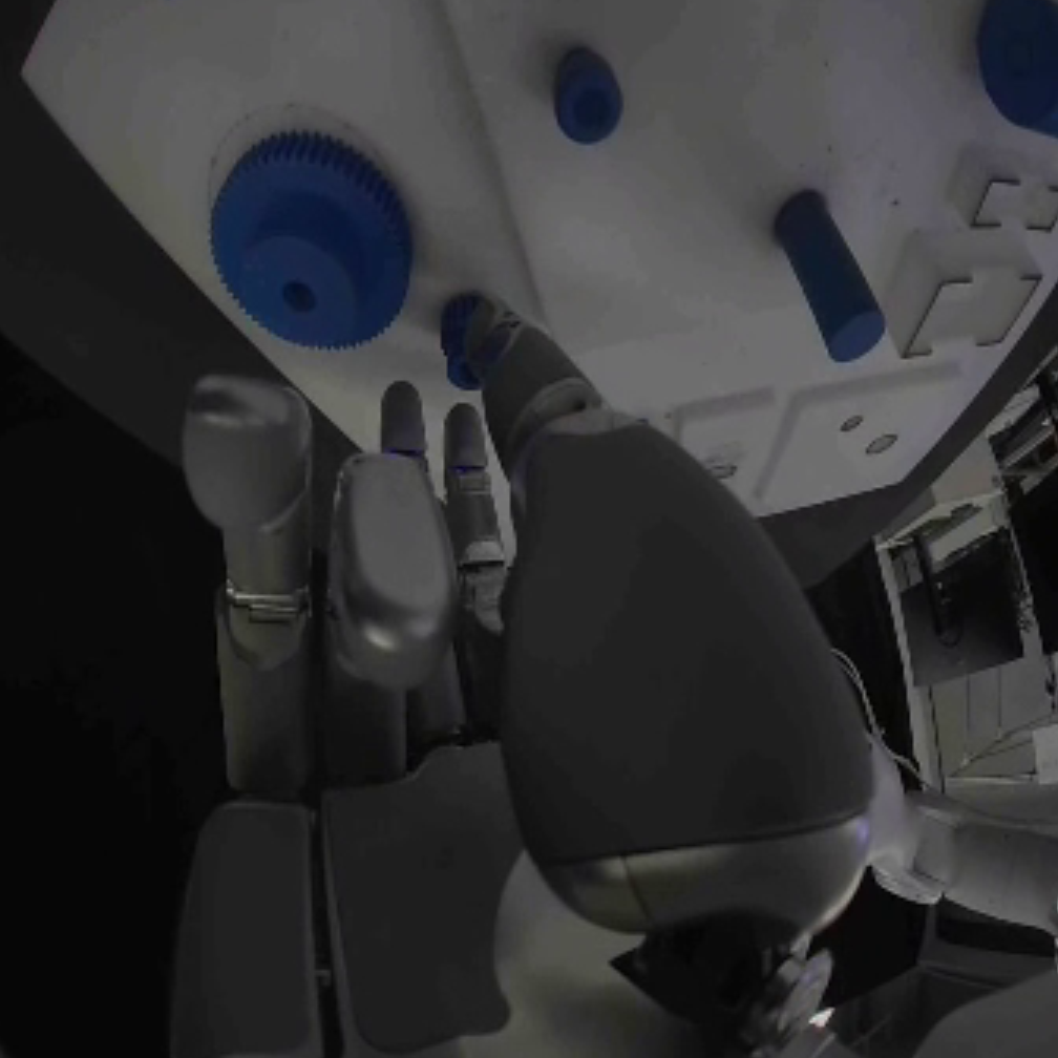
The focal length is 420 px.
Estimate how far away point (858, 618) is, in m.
1.26
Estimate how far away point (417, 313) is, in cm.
14.1
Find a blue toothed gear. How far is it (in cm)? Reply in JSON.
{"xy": [313, 237], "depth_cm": 9.1}
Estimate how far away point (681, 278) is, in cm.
12.0
